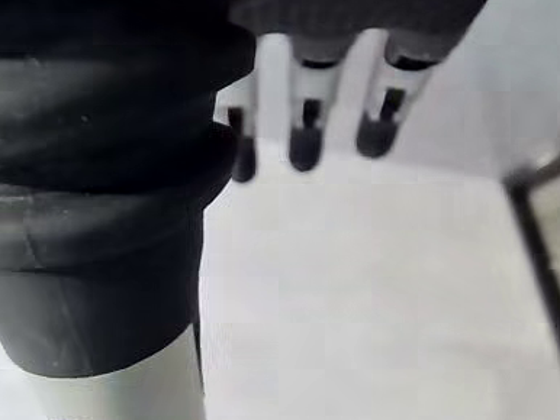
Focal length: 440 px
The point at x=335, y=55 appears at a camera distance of 0.121 m.
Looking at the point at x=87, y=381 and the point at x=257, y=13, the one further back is the point at x=257, y=13.
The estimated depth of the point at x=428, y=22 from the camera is 0.090 m.
